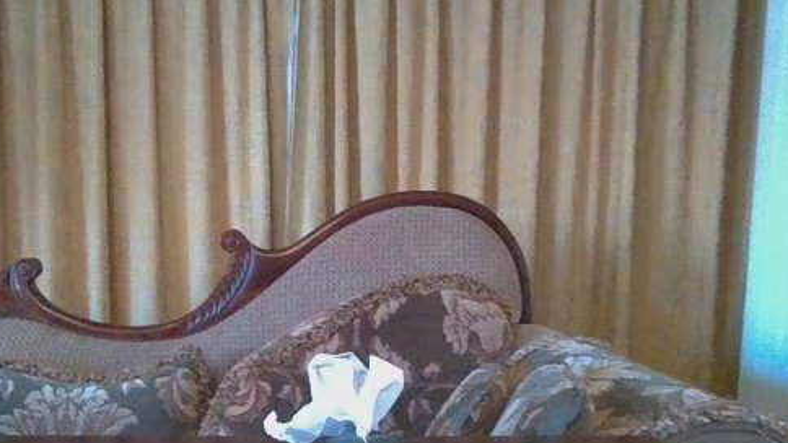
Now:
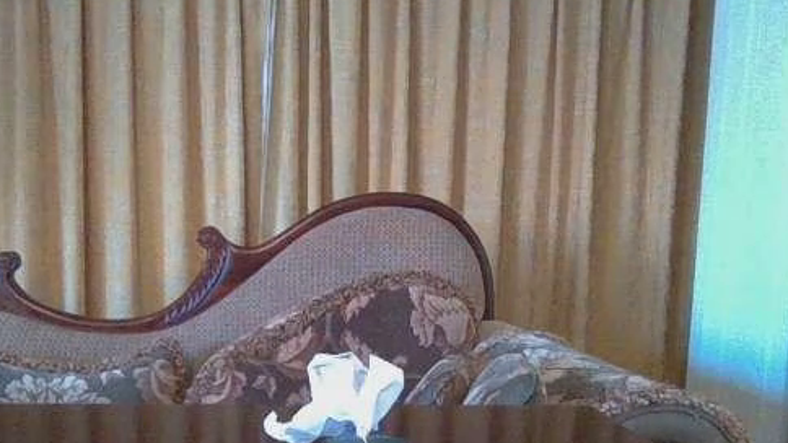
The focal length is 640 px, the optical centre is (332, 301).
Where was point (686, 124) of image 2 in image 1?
[735, 113]
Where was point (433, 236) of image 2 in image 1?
[466, 237]
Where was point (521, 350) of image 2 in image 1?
[563, 360]
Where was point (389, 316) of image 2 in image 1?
[421, 322]
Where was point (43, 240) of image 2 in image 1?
[68, 245]
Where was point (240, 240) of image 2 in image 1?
[265, 243]
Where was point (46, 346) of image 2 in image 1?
[67, 354]
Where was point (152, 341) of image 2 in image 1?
[174, 349]
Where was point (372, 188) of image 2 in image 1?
[401, 186]
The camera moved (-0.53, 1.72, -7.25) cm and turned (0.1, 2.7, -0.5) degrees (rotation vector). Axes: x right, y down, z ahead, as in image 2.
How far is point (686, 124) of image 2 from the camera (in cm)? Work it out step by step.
Match in image 1: (735, 113)
Lens distortion: small
Corrected for the turn = (735, 113) rotated by (-0.1, -2.7, 0.5) degrees = (695, 123)
Parallax in x = 695 − 686 = 9 px, too small to triangulate
Depth ≈ 236.9 cm
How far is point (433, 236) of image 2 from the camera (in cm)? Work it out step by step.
Match in image 1: (466, 237)
Lens distortion: small
Corrected for the turn = (466, 237) rotated by (-0.1, -2.7, 0.5) degrees = (435, 240)
Parallax in y = 240 − 236 = 4 px, too small to triangulate
Depth ≈ 177.9 cm
